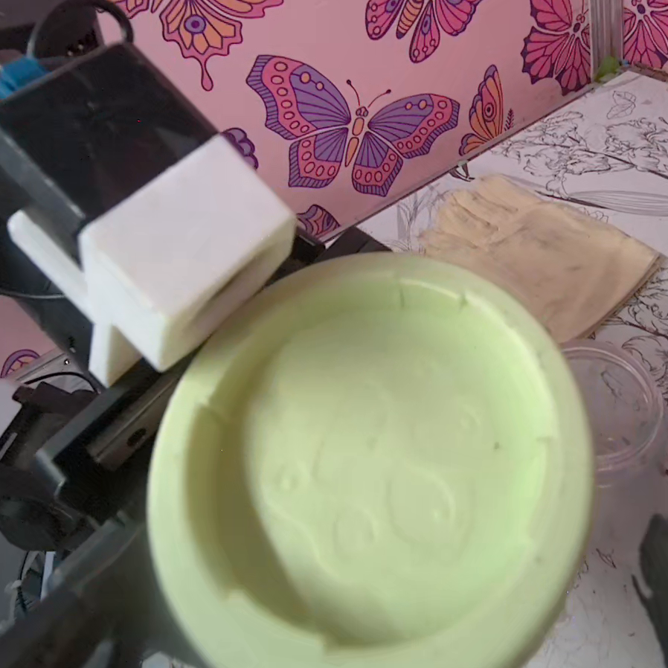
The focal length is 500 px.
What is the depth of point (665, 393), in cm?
37.8
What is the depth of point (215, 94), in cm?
58.7
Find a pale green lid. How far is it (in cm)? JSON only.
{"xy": [373, 471], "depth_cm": 8.3}
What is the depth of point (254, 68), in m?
0.591
